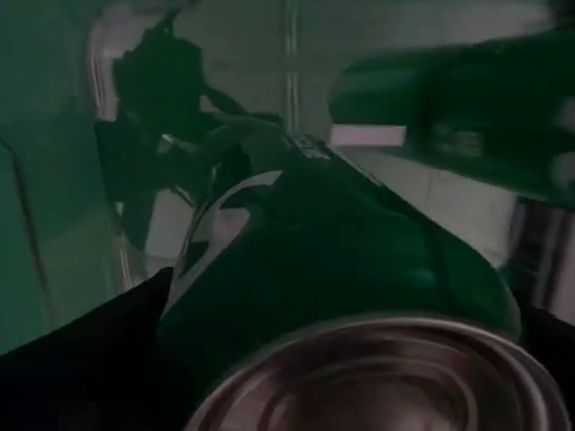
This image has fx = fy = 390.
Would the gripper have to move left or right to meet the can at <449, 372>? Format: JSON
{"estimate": "right"}
